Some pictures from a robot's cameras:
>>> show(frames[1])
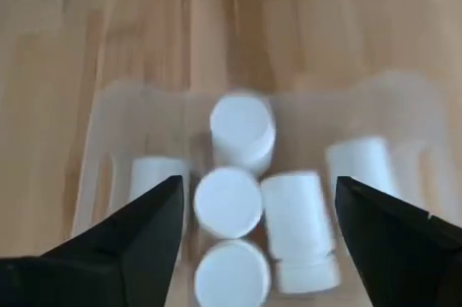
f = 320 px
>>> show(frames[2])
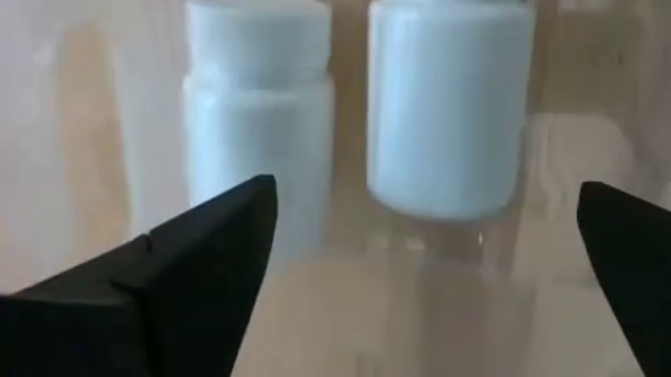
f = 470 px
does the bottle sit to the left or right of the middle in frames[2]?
right
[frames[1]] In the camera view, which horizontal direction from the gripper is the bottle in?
right
